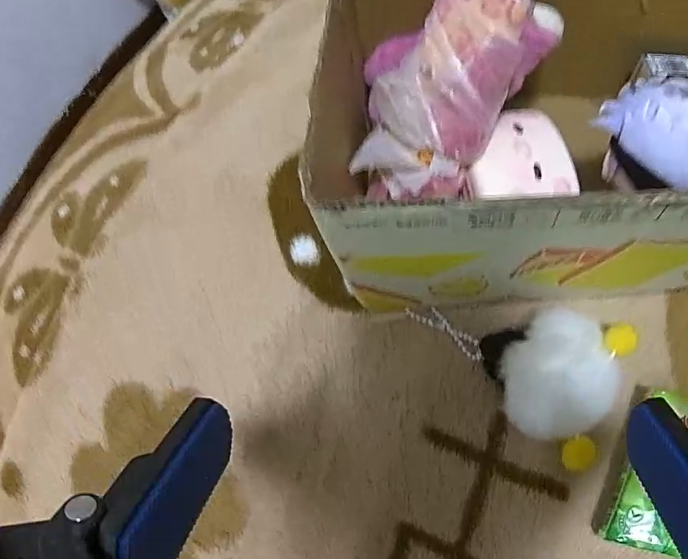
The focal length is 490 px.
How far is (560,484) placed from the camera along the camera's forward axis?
0.652 ft

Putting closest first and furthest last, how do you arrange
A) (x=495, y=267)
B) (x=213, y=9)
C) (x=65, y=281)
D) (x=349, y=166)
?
(x=495, y=267)
(x=349, y=166)
(x=65, y=281)
(x=213, y=9)

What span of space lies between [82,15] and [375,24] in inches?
43.22

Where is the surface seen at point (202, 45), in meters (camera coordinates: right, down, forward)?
(-0.142, -0.216, 0.410)

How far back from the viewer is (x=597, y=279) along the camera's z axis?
20.5cm

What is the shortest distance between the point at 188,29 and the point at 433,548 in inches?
19.04

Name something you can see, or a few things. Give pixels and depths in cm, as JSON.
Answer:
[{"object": "pink-faced doll", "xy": [528, 164], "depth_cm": 20.5}, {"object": "beige patterned rug", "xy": [279, 539], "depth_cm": 21.5}, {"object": "open cardboard box", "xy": [595, 255], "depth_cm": 18.0}, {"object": "purple-haired doll", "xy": [682, 136], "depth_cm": 15.1}]

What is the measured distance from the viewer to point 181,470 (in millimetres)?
88

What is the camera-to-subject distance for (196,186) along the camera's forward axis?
31.0cm

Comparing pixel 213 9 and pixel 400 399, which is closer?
pixel 400 399

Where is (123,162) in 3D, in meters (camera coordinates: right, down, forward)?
(-0.184, -0.092, 0.362)

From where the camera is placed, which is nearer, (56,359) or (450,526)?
(450,526)

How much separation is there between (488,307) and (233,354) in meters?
0.138

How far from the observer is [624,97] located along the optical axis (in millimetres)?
164

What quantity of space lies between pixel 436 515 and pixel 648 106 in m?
0.204

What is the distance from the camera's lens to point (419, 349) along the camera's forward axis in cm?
24.2

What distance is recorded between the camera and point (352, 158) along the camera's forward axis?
0.227m

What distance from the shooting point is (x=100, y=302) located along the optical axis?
28.9cm
